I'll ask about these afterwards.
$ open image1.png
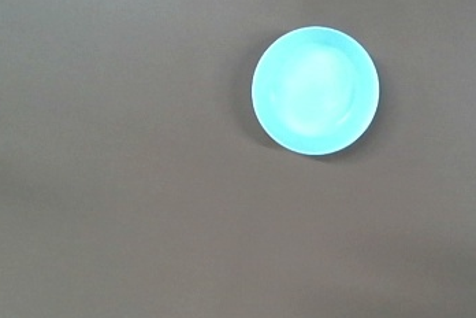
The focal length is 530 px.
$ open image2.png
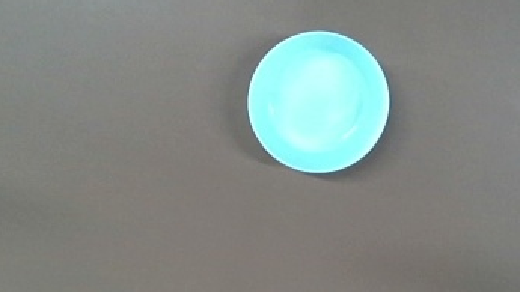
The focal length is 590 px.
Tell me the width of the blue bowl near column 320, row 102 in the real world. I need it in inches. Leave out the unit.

4.8

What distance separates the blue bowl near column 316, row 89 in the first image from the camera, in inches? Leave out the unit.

21.1

